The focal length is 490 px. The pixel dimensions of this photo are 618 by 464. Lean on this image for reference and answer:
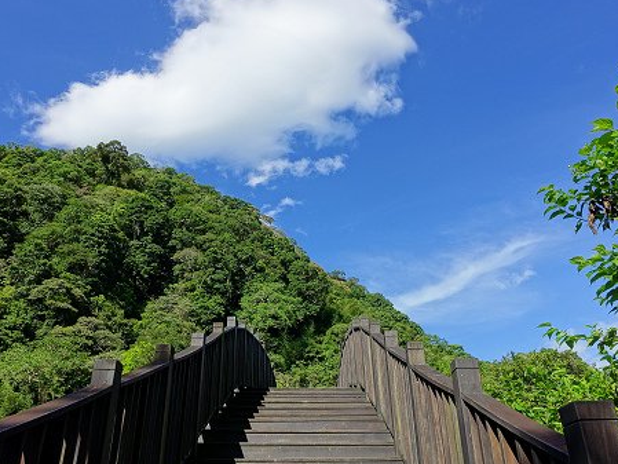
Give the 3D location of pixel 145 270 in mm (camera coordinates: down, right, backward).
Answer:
(3008, -12820, -38126)

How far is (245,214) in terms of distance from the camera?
53.2m

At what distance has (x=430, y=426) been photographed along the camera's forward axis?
320 cm

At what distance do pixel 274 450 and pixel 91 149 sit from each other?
2291 inches

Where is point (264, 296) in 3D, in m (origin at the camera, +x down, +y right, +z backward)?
(4.76, -3.28, -36.31)

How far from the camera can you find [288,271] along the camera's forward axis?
138ft

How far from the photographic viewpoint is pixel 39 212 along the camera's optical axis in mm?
36745

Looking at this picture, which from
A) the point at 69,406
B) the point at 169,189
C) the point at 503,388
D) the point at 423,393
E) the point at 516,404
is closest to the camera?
the point at 69,406

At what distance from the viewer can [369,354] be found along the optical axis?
20.4ft

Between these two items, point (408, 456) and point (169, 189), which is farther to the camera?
point (169, 189)

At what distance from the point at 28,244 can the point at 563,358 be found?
30.5 metres

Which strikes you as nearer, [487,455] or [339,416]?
[487,455]

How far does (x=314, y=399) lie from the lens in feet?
21.7

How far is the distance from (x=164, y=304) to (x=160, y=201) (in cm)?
1739

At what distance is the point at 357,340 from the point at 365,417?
2012 mm

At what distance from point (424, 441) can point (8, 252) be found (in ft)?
117

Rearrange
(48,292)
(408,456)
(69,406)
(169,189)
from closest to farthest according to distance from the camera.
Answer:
(69,406), (408,456), (48,292), (169,189)

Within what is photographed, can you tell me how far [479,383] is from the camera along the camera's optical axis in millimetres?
2440

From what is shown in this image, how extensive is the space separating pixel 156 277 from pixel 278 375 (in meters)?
14.6

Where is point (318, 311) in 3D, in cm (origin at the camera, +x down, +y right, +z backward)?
(628, 72, -3905)

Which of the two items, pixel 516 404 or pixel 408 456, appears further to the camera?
pixel 516 404

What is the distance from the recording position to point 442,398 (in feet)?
9.36

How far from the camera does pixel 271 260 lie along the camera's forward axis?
42.2 metres
